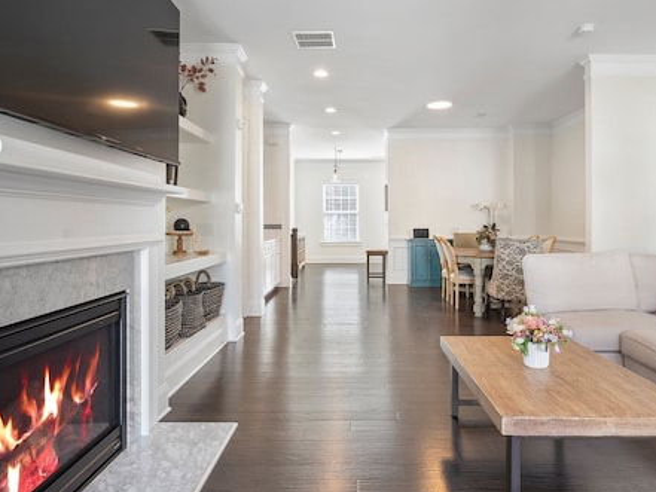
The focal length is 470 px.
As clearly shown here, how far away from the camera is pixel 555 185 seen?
732 centimetres

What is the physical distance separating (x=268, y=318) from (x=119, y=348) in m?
3.15

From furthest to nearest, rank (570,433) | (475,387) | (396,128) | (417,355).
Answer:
1. (396,128)
2. (417,355)
3. (475,387)
4. (570,433)

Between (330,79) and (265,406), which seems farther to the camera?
(330,79)

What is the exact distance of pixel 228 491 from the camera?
1972 mm

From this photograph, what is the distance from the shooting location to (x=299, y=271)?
10.3 metres

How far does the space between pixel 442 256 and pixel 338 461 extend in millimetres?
4831

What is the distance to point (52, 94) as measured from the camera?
5.25 feet

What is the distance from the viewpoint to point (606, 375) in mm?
2005

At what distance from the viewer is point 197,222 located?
14.1 feet

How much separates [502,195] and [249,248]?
4685 millimetres

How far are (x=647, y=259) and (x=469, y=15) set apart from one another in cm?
239

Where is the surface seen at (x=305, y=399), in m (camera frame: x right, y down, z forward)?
(-0.13, 0.96, 2.95)

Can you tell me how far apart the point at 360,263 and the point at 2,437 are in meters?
10.9

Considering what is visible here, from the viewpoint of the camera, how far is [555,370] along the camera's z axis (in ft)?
6.89

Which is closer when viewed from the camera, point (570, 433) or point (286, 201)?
point (570, 433)

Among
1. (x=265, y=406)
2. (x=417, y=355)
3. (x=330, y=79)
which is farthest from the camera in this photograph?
(x=330, y=79)

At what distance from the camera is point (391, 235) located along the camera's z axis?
26.7 feet

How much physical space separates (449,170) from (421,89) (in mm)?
2760

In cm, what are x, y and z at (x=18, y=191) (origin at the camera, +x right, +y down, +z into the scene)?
(-93, -17, 148)

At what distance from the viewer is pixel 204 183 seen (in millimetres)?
4276

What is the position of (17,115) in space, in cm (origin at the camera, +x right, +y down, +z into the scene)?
(-92, -39, 145)

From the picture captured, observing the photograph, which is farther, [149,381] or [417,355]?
[417,355]
